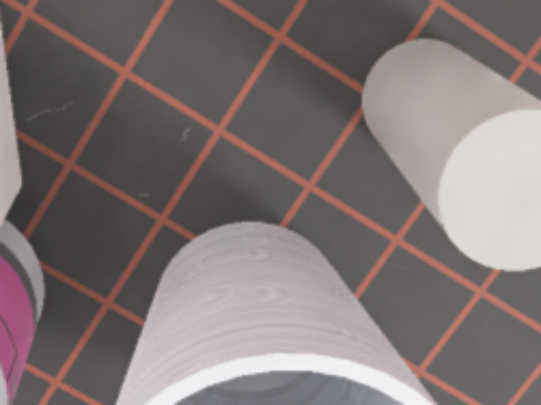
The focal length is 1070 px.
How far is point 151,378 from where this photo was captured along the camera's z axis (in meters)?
0.19

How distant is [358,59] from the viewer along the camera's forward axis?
0.27m

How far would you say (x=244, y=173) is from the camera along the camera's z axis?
0.27 metres

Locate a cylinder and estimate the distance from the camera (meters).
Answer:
(486, 156), 0.189 meters

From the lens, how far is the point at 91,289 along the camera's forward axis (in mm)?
280

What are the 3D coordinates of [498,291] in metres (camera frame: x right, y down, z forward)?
(0.061, 0.024, 0.289)

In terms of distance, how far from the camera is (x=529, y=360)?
0.30 meters

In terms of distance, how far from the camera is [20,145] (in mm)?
267

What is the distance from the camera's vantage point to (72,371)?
0.29 meters

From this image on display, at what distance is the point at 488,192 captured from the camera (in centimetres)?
19.1
